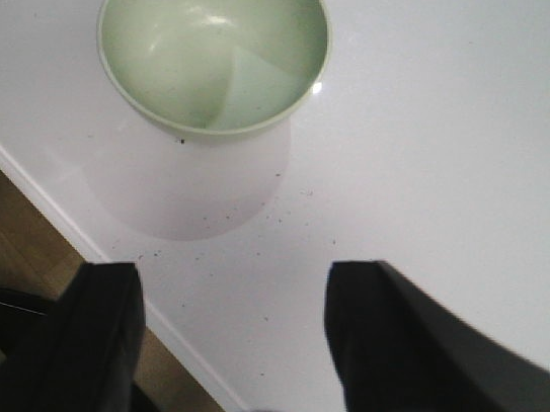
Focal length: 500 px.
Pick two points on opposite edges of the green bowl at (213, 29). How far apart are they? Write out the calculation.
Real span ≈ 12.8 cm
Edges: (98, 36), (328, 36)
Span in the image = 328 - 98 = 230 px
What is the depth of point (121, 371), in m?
0.092
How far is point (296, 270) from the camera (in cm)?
29.7
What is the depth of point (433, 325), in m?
0.084
